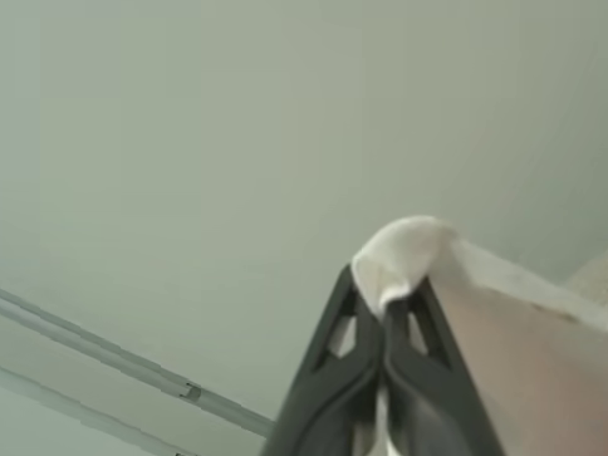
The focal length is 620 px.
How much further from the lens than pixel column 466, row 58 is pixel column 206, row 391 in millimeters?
430

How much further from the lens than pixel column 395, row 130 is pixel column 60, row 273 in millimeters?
274

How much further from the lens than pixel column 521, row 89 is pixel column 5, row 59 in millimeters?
130

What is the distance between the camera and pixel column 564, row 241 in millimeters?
660

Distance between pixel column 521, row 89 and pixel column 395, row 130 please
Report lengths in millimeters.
134

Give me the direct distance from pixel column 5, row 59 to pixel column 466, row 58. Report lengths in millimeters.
500

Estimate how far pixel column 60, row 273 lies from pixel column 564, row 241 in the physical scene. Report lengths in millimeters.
685

